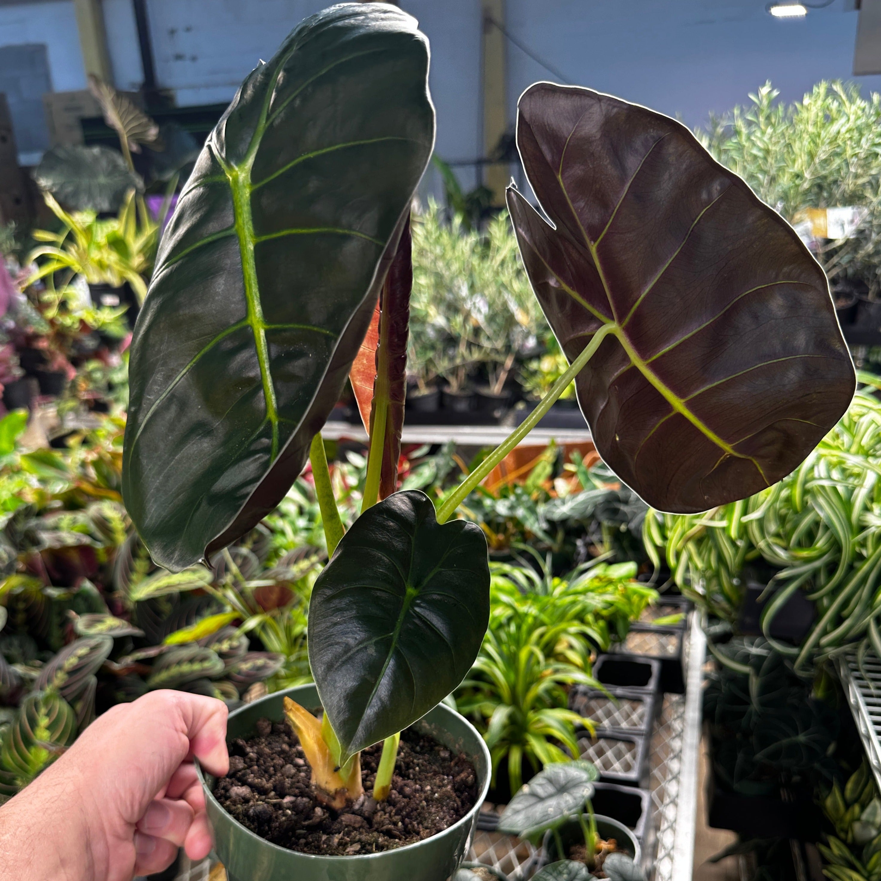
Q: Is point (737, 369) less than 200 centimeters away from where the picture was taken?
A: yes
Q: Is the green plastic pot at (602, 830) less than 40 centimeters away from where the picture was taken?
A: no
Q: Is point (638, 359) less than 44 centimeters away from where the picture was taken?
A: no
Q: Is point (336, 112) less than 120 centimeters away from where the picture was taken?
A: yes
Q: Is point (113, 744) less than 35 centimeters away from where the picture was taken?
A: no
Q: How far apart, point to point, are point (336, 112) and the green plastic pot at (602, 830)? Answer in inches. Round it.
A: about 26 inches
